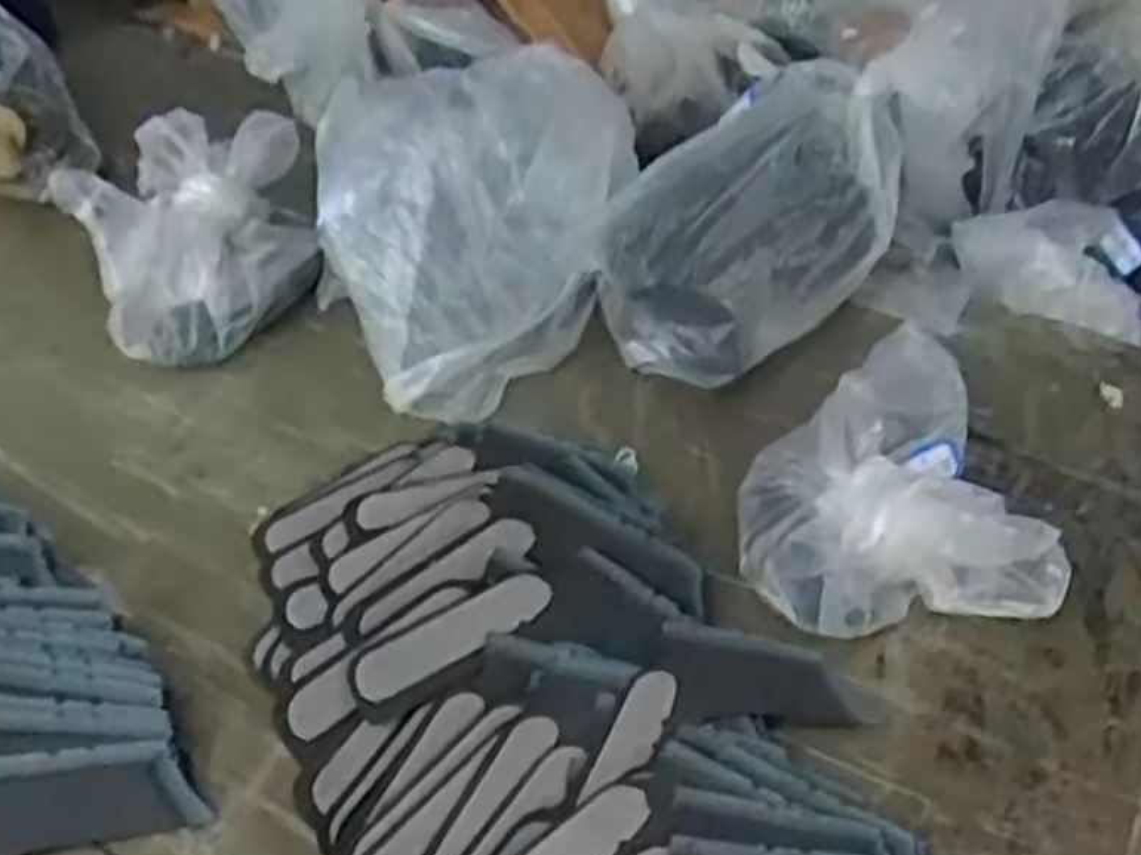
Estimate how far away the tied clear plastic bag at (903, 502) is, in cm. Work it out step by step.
Opposite edges: (739, 563), (1071, 565)
Real size ~ 16.0 cm
Apparent size = sqrt((1071 - 739)**2 + (565 - 563)**2) = 332 px
Focal length ~ 1160 px
Distance from the camera = focal length * real size / apparent size = 1160 * 16.0 / 332 = 55.9 cm
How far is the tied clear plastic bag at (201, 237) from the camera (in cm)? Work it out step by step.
Opposite edges: (291, 120), (127, 355)
Real size ~ 17.1 cm
Apparent size = sqrt((291 - 127)**2 + (355 - 120)**2) = 287 px
Distance from the camera = focal length * real size / apparent size = 1160 * 17.1 / 287 = 69.1 cm
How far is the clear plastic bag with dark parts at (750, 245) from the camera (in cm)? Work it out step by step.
Opposite edges: (611, 334), (895, 126)
Real size ~ 20.8 cm
Apparent size = sqrt((895 - 611)**2 + (334 - 126)**2) = 352 px
Distance from the camera = focal length * real size / apparent size = 1160 * 20.8 / 352 = 68.5 cm
